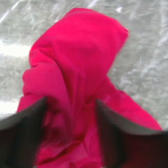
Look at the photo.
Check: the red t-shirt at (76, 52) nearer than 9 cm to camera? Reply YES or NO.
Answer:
NO
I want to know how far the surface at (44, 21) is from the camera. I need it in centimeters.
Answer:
21.0
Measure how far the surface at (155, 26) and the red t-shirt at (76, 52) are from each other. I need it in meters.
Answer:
0.177
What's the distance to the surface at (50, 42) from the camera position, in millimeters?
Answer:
174
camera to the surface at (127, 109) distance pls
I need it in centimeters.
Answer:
25.2
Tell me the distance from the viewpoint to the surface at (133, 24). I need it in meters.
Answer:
0.252
